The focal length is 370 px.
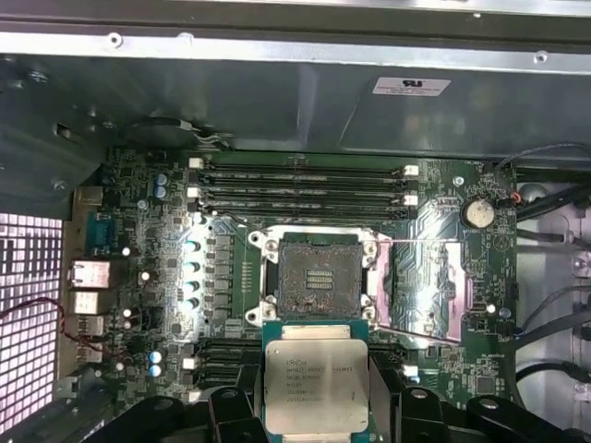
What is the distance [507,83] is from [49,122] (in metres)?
0.196

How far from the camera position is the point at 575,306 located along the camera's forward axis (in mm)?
275

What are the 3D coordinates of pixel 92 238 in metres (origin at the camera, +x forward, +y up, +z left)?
(0.252, -0.008, 0.139)

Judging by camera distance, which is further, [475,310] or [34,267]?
[475,310]

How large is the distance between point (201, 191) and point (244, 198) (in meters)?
0.030

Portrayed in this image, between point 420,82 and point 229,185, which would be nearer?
point 420,82

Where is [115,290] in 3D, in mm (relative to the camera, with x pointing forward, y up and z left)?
(255, -45, 125)

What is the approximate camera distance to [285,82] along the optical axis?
0.151 metres

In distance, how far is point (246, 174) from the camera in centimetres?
26.5

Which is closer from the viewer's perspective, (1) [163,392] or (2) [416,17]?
(2) [416,17]

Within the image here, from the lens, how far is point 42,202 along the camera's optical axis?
0.204 m

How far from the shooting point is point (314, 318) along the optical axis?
0.258 metres

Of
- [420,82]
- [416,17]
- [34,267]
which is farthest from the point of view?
[34,267]

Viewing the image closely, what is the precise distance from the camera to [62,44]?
0.382 feet

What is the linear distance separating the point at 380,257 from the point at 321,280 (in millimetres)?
44

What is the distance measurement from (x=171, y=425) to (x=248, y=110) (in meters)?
0.148

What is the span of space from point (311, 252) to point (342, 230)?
1.06 inches

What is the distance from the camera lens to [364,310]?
25.5cm

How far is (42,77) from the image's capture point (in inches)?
5.76

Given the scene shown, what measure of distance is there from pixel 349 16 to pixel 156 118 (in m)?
0.134

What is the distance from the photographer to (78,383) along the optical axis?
0.236 meters

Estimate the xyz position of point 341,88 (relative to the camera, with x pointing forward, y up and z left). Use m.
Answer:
(0.159, 0.061, -0.021)

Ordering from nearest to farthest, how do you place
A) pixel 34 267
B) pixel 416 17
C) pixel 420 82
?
1. pixel 416 17
2. pixel 420 82
3. pixel 34 267
